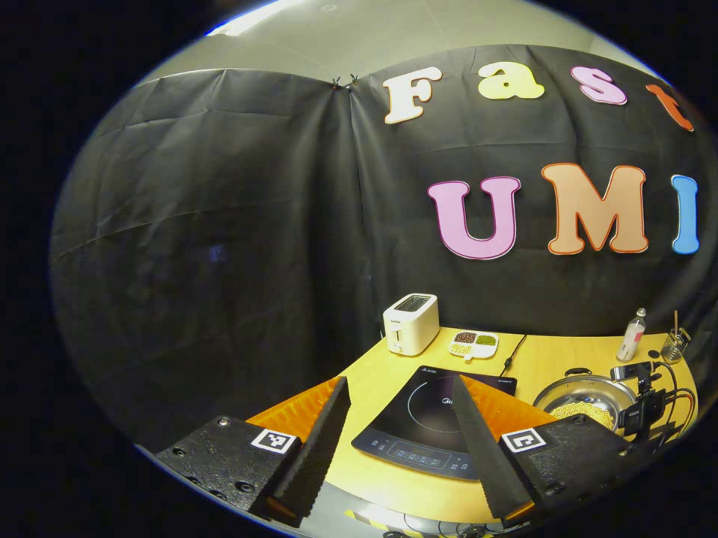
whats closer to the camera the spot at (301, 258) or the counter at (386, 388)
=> the counter at (386, 388)
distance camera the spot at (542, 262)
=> 54.9 centimetres
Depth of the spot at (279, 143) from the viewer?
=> 71.4 centimetres
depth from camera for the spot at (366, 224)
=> 93.5 centimetres
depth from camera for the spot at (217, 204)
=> 60.3 centimetres
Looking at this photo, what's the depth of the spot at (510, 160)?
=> 52.7 centimetres
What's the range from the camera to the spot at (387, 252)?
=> 90.7 centimetres
